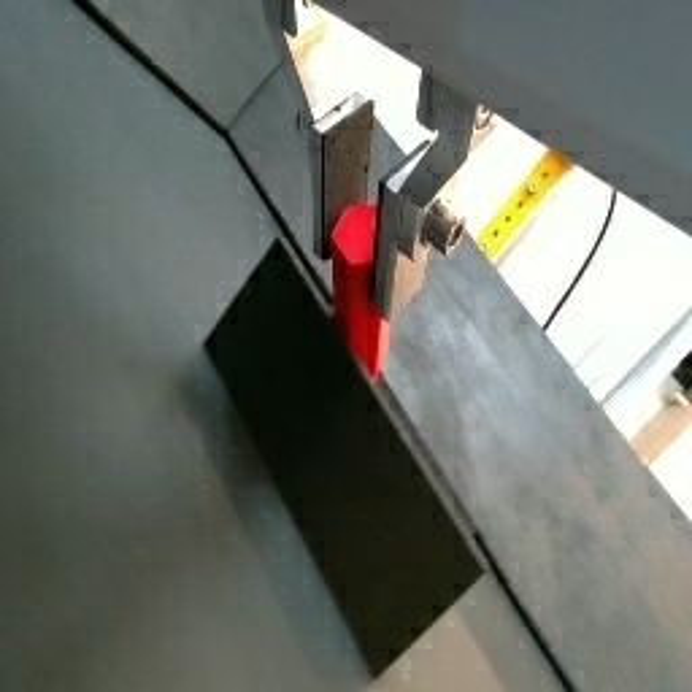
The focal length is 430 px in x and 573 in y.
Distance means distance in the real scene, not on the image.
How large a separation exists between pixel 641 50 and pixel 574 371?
453 mm

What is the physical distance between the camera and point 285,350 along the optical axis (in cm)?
16.5

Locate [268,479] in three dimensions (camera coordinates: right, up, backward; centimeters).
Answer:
(-2.6, -3.7, -16.1)

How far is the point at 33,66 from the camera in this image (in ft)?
0.665

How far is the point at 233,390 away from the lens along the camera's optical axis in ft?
0.567

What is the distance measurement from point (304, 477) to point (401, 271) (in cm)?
6.9

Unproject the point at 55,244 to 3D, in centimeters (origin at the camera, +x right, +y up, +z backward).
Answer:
(-9.4, 2.6, -13.9)

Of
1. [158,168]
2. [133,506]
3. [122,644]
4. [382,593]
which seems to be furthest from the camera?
[158,168]

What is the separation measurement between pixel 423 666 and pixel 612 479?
1.047 ft

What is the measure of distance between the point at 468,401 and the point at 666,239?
31.2cm

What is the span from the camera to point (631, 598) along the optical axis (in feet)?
1.156

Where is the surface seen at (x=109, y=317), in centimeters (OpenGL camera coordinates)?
(-7.6, 0.8, -14.0)

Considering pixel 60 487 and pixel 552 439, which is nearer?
pixel 60 487

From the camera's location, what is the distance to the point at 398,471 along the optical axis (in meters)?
0.145

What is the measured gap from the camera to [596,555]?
0.361 m

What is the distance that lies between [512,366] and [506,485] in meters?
0.100

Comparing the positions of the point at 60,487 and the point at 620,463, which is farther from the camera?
the point at 620,463

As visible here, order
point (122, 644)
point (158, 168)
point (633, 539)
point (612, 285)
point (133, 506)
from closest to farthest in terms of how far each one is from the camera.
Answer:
point (122, 644) < point (133, 506) < point (158, 168) < point (633, 539) < point (612, 285)

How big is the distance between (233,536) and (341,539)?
0.135ft

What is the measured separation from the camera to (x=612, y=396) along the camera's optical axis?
0.469m

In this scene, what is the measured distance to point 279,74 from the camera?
53.7 cm

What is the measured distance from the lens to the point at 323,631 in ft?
0.446
